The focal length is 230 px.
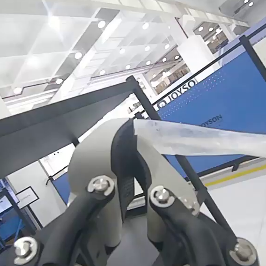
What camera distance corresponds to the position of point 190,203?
0.086 m

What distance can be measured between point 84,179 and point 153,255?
0.397 meters

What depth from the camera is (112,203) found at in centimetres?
8.7

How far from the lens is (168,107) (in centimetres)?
264.5

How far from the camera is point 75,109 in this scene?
17.34 inches

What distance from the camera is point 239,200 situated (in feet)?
6.194

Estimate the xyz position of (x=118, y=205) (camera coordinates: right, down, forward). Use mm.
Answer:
(-6, 30, 92)

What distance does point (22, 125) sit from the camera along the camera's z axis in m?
0.347

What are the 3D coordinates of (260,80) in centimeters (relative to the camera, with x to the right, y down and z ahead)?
(116.5, -47.7, 203.6)

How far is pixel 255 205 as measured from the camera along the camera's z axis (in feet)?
5.500

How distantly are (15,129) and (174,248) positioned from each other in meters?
0.328

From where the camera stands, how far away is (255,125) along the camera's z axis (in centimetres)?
219.4

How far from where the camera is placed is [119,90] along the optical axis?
21.86 inches

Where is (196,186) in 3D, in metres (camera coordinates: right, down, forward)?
(0.165, 0.137, 0.573)
